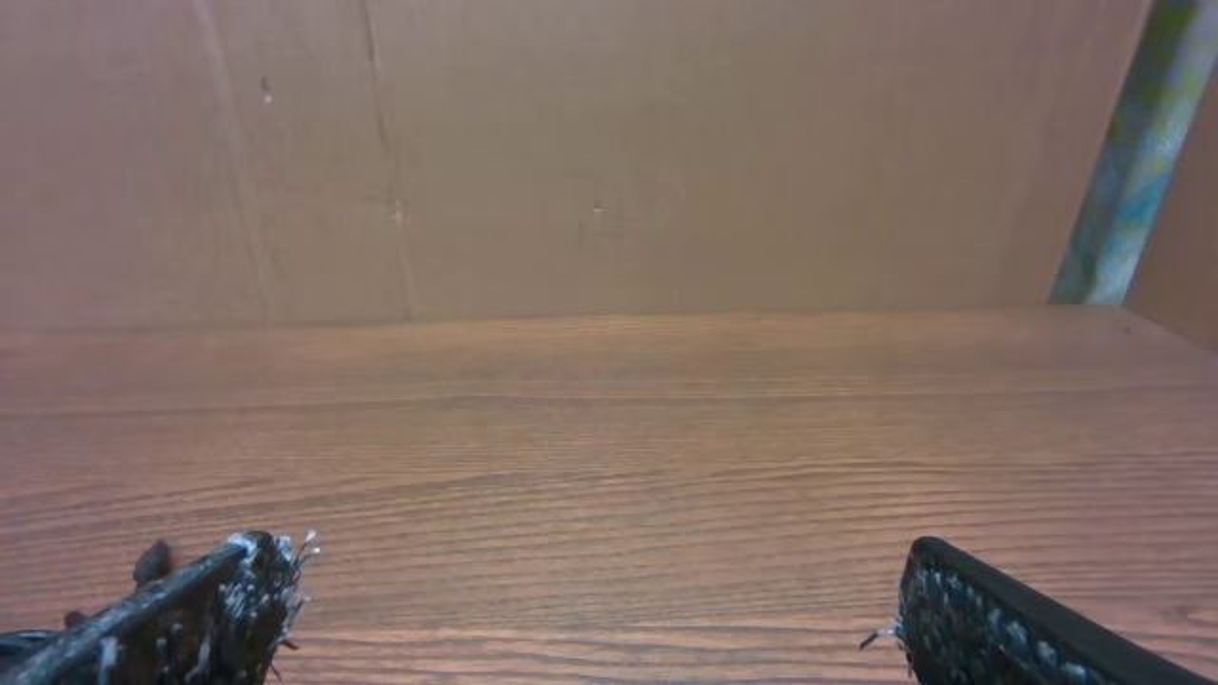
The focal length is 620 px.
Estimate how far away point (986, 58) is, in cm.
54.6
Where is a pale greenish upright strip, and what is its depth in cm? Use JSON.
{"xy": [1148, 132], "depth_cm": 57.7}
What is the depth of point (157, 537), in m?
0.36
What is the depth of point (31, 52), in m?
0.53
